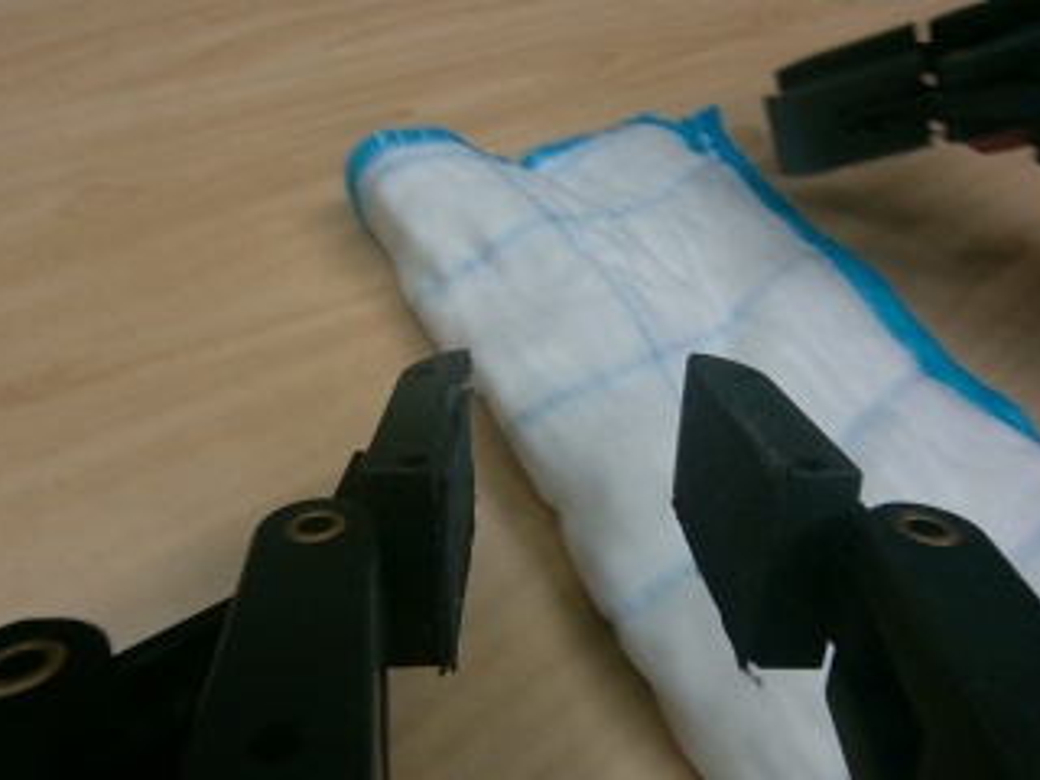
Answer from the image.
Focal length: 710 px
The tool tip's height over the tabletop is 5.0 cm.
